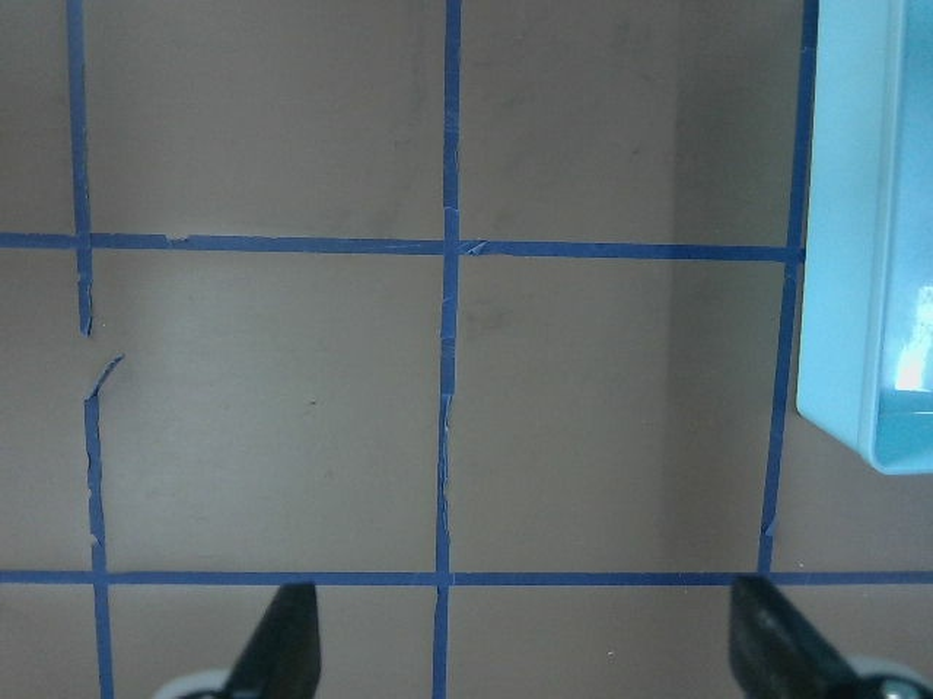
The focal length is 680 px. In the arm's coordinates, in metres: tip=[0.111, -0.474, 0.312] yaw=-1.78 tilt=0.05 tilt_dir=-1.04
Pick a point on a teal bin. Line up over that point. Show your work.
Teal bin: pixel (866, 334)
Going straight down, the gripper lands at: (470, 398)
Offset right in the image ≈ 0.233 m
Offset up in the image ≈ 0.043 m
Image right, in the arm's axes = (cos(yaw), sin(yaw)) = (cos(-1.78), sin(-1.78)) = (-0.208, -0.978)
Image up, in the arm's axes = (-sin(yaw), cos(yaw)) = (0.978, -0.208)
Move = offset right · image right + offset up · image up = 0.233 · (-0.208, -0.978) + 0.043 · (0.978, -0.208) = (-0.006, -0.237) m
Goal = tip + move = (0.111, -0.474) + (-0.006, -0.237) = (0.105, -0.711) m
Distance to move = √((-0.006)² + (-0.237)²) = 0.237 m
Lined up to begin with (within 0.02 m)? 0.237 ≥ 0.02, so no
